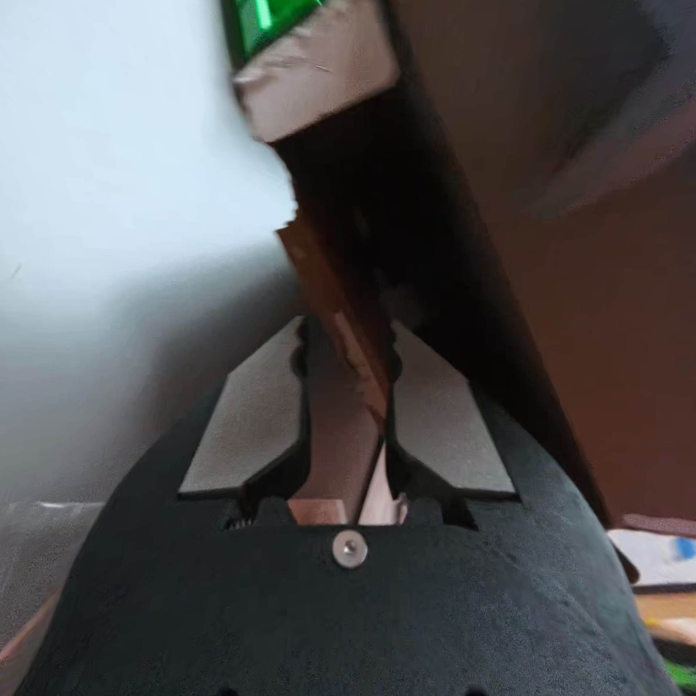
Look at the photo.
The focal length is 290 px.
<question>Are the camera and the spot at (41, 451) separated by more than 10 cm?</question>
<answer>yes</answer>
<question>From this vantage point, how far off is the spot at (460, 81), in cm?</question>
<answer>9.8 cm</answer>
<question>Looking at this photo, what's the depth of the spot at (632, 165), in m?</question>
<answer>0.071 m</answer>
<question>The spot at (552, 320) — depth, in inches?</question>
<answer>4.1 in</answer>
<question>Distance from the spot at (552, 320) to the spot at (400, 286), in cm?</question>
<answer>14.3 cm</answer>
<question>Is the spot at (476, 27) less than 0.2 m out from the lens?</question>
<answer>yes</answer>
